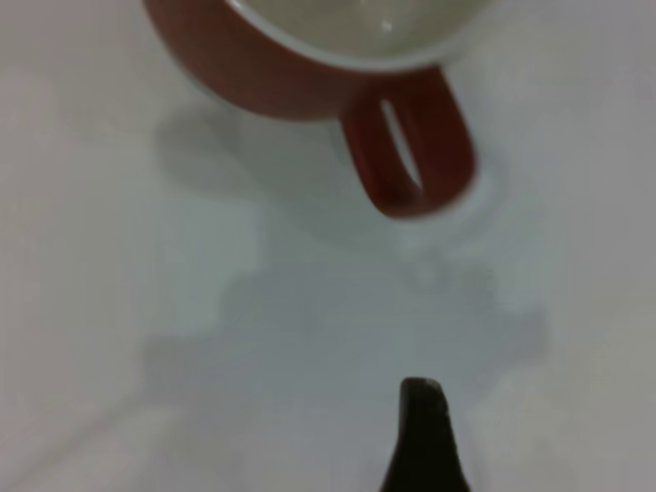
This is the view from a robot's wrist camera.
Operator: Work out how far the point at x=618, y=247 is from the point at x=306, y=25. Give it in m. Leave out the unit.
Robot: 0.160
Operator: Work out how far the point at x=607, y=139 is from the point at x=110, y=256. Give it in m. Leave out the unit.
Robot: 0.200
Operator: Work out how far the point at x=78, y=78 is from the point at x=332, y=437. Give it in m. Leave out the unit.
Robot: 0.159
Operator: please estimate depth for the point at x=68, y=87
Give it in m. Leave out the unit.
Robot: 0.203
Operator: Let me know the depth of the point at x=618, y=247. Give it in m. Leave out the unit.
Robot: 0.267
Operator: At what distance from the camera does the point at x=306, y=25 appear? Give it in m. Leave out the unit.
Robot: 0.217
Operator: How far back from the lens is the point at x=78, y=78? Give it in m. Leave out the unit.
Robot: 0.203
